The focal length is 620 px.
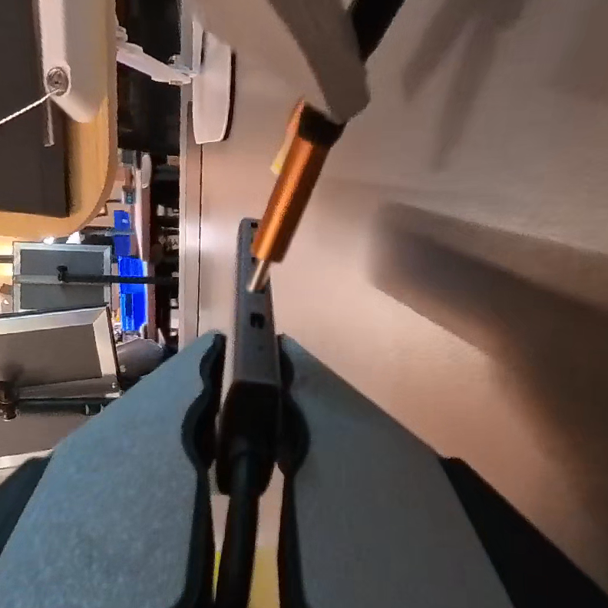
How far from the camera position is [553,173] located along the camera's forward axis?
107mm

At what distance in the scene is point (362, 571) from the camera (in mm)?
73

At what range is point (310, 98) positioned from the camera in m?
0.097

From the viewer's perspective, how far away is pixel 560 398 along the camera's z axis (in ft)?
0.334

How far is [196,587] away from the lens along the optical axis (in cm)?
6.8

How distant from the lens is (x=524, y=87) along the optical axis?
11.5 cm

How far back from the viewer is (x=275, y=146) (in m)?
0.281

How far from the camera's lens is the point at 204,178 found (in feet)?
1.628
